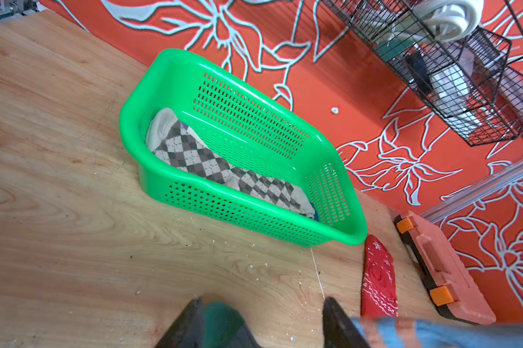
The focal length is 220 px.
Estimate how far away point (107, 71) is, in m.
0.37
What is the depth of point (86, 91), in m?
0.33
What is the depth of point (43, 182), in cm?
22.9
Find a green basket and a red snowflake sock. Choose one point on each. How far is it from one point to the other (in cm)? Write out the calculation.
Green basket: pixel (244, 125), depth ≈ 44.9 cm
Red snowflake sock: pixel (378, 281), depth ≈ 44.3 cm
Gap across the image ≈ 39.8 cm
Depth gap = 44.9 - 44.3 = 0.6 cm
Distance = √(gap across the image² + depth gap²) = √(39.8² + 0.6²) = 39.8 cm
